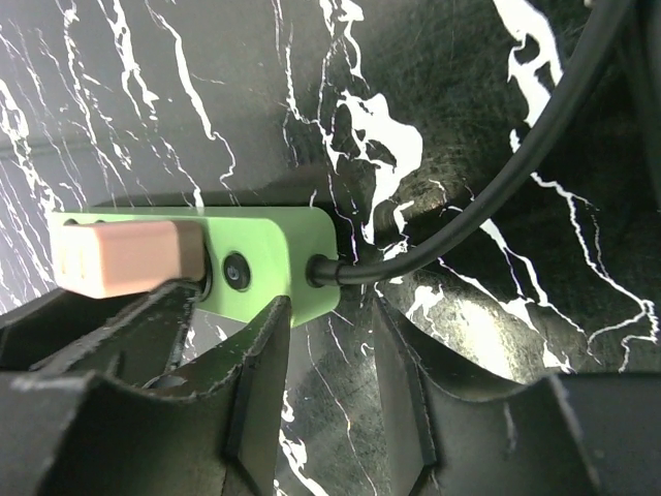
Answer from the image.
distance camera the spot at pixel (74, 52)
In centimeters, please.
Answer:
The camera is separated from the spot at pixel (74, 52) by 25.2cm.
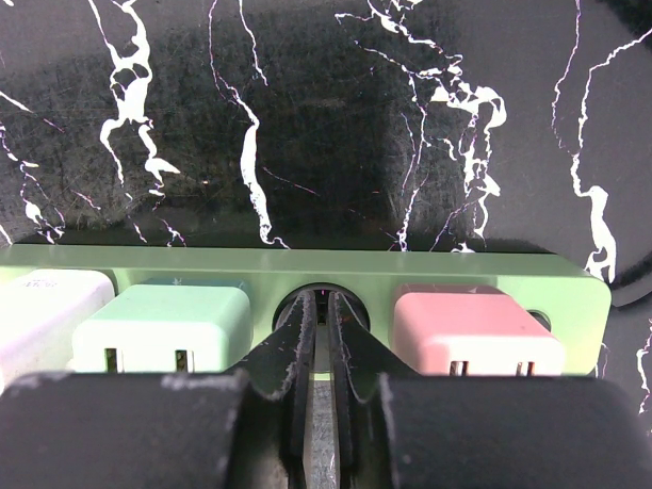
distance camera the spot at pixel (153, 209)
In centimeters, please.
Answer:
The camera is separated from the spot at pixel (153, 209) by 17.3cm.
